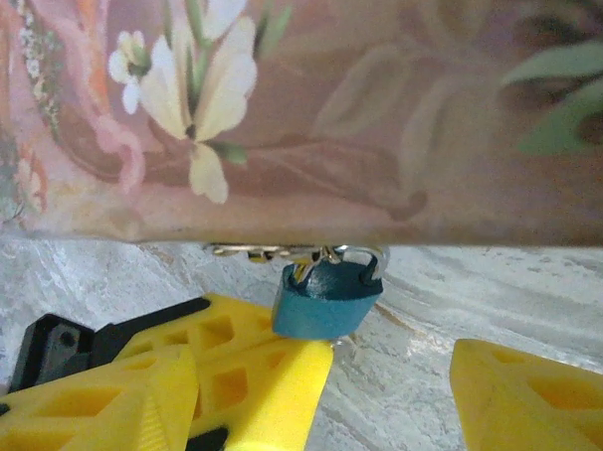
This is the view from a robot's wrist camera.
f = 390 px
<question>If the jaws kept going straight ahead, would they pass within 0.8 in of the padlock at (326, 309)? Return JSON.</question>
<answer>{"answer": true}</answer>
